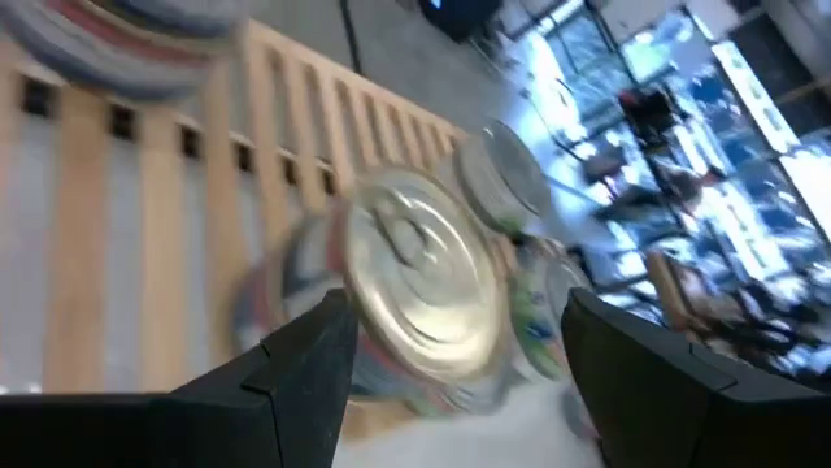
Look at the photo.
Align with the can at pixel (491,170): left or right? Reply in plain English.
Should be right.
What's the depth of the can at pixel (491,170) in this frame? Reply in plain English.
29.7 centimetres, roughly.
